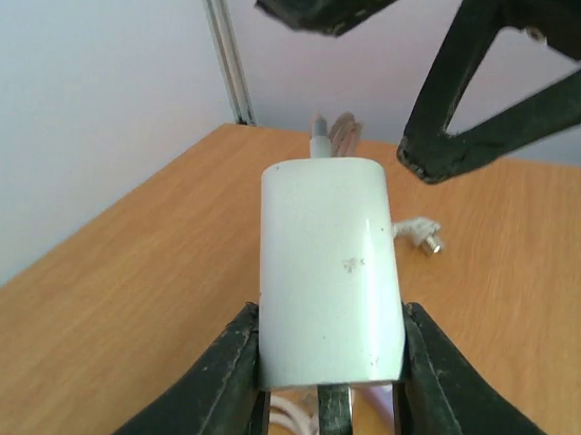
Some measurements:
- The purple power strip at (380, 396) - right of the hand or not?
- yes
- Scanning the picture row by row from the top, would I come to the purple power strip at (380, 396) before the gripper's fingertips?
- no
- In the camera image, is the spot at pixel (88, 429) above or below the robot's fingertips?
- below
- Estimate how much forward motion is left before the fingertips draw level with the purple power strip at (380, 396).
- about 0.129 m
